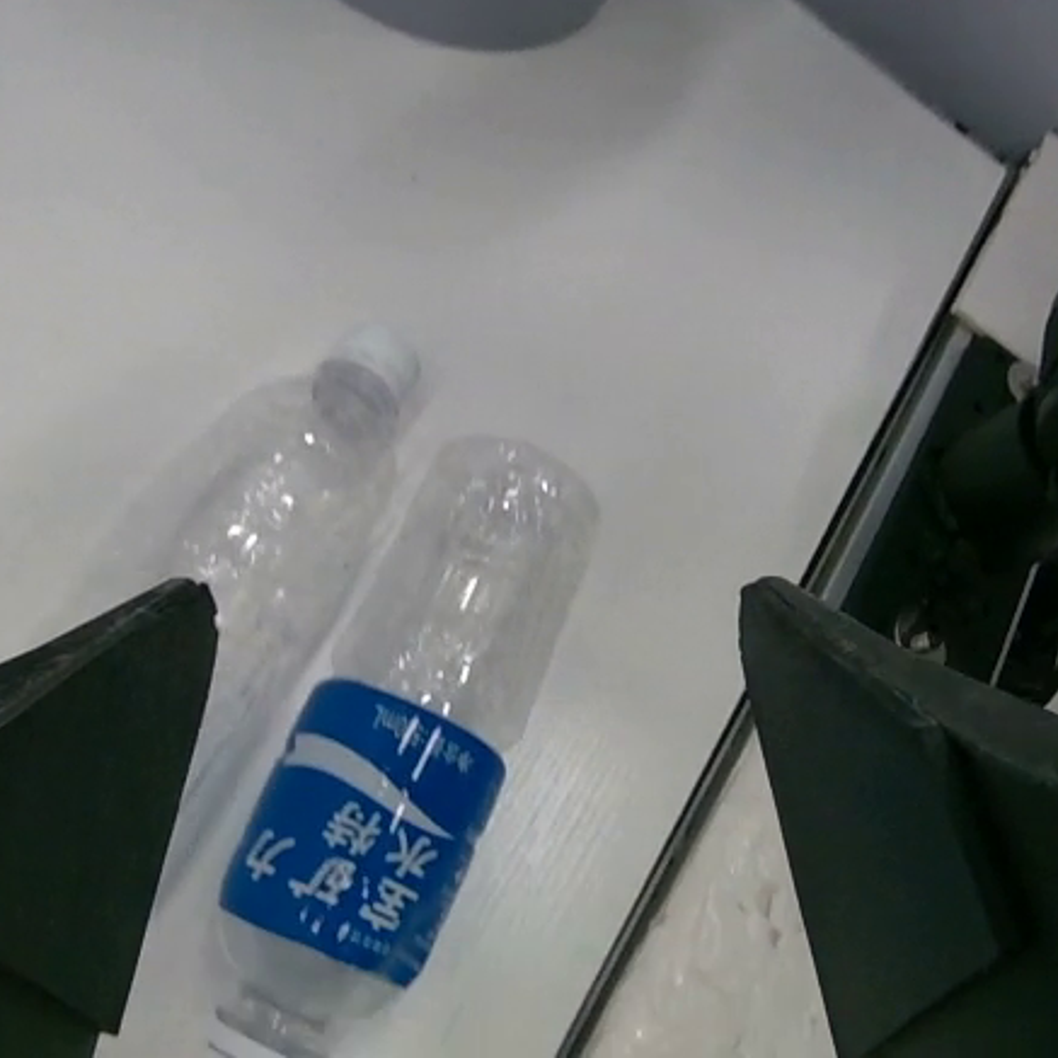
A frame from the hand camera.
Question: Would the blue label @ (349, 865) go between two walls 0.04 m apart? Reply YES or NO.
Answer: NO

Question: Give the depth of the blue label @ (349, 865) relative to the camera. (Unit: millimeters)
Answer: 245

